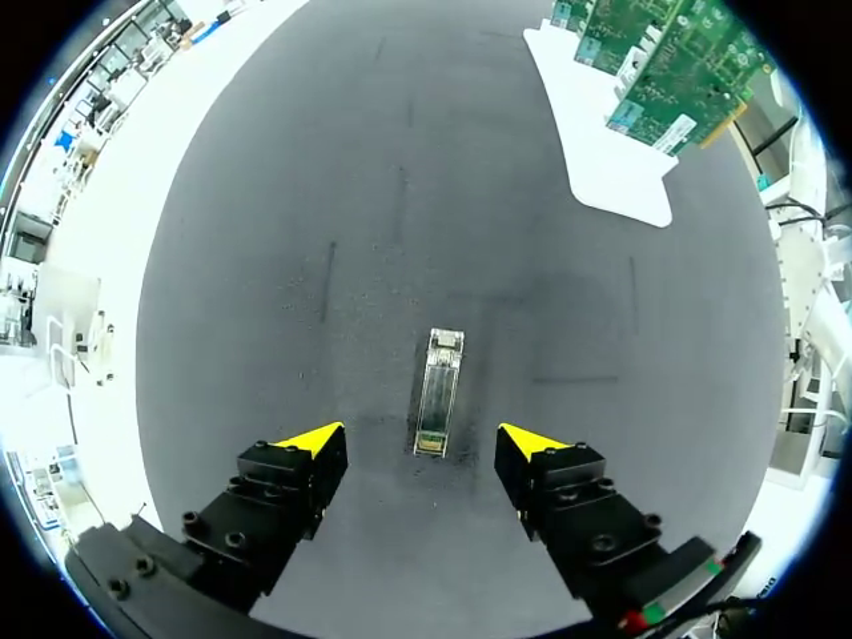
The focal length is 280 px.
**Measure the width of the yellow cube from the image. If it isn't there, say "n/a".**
n/a

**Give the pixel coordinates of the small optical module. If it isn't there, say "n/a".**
(437,393)

